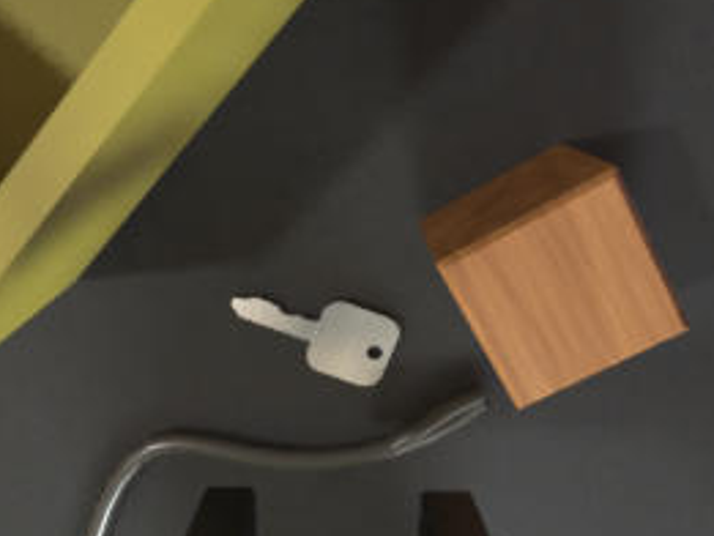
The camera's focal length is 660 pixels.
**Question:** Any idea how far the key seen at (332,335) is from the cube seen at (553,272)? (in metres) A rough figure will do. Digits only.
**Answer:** 0.06

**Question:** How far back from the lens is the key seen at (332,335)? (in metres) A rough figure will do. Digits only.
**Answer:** 0.16

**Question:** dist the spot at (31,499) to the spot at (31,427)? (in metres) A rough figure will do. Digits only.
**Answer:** 0.02

